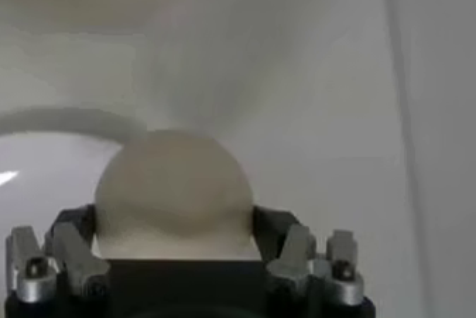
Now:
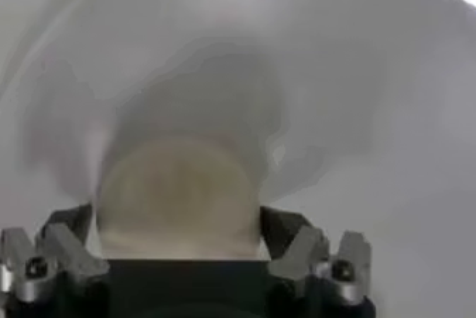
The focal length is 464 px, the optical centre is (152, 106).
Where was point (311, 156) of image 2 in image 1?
hidden
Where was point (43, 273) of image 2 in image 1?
on the gripper
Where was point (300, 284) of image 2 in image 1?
on the gripper
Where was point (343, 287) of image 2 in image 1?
on the gripper
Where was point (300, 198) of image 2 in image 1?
out of view
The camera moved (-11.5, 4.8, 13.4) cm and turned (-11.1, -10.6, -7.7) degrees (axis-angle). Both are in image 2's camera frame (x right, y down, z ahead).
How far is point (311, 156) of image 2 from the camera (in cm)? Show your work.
Same point in image 1: hidden, so can't triangulate
Depth by eye ≈ 24.4 cm
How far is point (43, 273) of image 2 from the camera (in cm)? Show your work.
Same point in image 1: it moves with the camera, so can't triangulate
Depth by eye ≈ 14.7 cm
